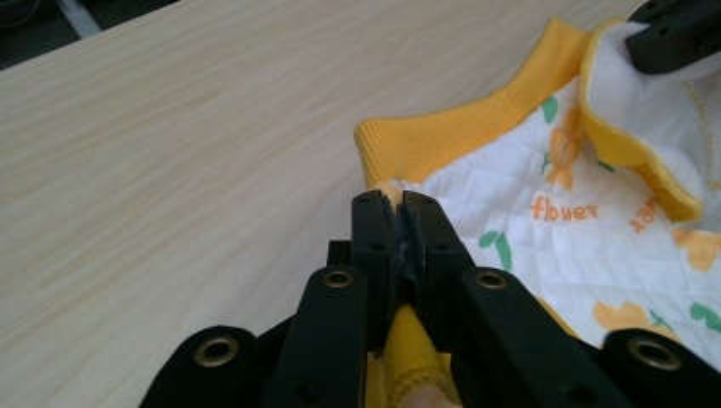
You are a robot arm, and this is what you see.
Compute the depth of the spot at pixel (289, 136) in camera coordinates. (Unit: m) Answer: 0.242
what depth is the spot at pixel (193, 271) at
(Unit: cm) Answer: 19.4
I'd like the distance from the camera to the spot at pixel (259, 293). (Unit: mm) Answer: 190
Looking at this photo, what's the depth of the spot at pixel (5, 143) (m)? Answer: 0.230
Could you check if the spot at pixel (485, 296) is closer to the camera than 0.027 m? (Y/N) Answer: N.
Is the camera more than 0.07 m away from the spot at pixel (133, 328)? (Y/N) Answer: Y.
